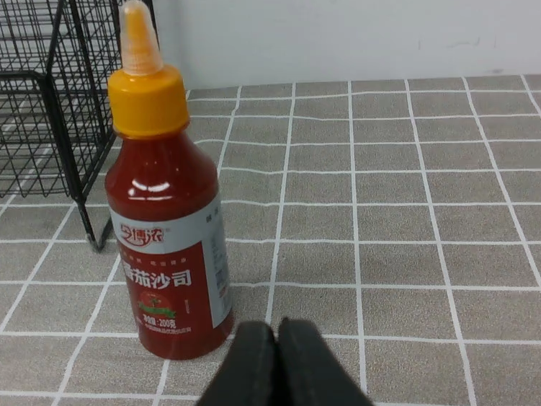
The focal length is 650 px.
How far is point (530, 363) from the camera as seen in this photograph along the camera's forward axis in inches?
12.33

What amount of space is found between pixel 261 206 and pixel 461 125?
0.593 feet

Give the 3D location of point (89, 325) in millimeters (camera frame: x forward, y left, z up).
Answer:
(355, 98, -67)

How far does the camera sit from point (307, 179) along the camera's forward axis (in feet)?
1.502

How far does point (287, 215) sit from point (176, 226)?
0.152 metres

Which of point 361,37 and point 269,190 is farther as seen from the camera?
point 361,37

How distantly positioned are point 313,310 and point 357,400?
26.6 centimetres

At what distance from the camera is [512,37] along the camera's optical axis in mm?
558

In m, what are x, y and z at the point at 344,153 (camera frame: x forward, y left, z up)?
(0.485, -0.055, 0.037)

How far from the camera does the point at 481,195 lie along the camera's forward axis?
1.407ft

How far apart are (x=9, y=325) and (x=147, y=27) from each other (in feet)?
0.642

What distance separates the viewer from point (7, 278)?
0.392 metres

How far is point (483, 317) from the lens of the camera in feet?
1.114

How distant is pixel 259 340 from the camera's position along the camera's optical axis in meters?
0.105

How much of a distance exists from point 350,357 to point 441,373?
0.140 ft

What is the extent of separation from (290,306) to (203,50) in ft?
0.999

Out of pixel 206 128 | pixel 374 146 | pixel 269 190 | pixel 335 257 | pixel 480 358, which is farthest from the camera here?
pixel 206 128

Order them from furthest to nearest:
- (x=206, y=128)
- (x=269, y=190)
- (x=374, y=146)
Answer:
(x=206, y=128) > (x=374, y=146) > (x=269, y=190)

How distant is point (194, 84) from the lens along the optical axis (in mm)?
599

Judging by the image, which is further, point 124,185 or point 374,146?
point 374,146

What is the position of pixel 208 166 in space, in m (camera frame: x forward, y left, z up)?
(0.289, 0.028, 0.016)

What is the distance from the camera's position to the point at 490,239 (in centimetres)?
39.1

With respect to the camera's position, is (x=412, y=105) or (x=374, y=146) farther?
(x=412, y=105)
